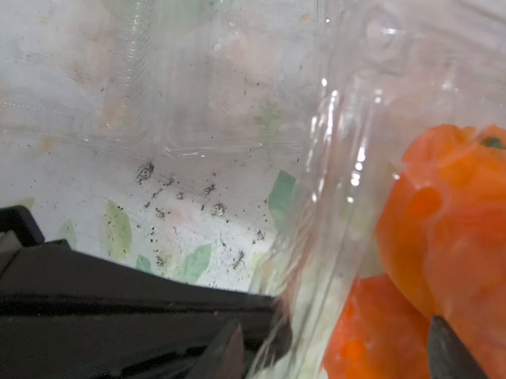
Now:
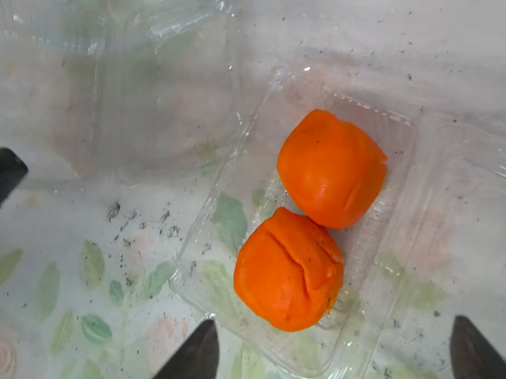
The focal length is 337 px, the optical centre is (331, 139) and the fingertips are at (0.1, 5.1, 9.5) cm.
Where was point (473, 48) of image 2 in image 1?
out of view
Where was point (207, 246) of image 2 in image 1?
[259, 235]
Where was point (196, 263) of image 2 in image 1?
[244, 253]
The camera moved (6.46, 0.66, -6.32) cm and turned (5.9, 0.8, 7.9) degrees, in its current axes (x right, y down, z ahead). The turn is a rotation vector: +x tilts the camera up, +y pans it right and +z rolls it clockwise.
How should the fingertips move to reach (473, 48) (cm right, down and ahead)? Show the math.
In image 1: out of view, so can't triangulate
Estimated depth ≈ 28.4 cm
Right of the camera ≈ 12.0 cm
Down from the camera ≈ -7.2 cm
From the fingertips = (right, down, depth) − fingertips = (12.0, -7.2, 28.4) − (0.1, 5.1, 9.5) = (11.9, -12.3, 18.9) cm
Between the fingers? no
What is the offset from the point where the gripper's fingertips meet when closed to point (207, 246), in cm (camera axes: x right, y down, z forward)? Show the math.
In image 1: (259, 235)
Lens distortion: small
Corrected for the turn = (259, 235) rotated by (-5.9, -0.8, -7.9) degrees = (268, 284)
Parallax in x = 268 − 207 = 61 px
Pixels from centre = 268 − 331 = -63 px
Depth = (focal length × move right − pixels from centre × move ahead) ÷ parallax = (337 × 6.46 − (-63) × (-6.32)) ÷ 61 = (2177.02 − 398.16) ÷ 61 = 1778.86 ÷ 61 = 29.2 cm
Right of the camera ≈ -10.8 cm
Down from the camera ≈ 8.7 cm
From the fingertips = (right, down, depth) − fingertips = (-10.8, 8.7, 29.2) − (0.1, 5.1, 9.5) = (-10.9, 3.6, 19.7) cm
Between the fingers? no
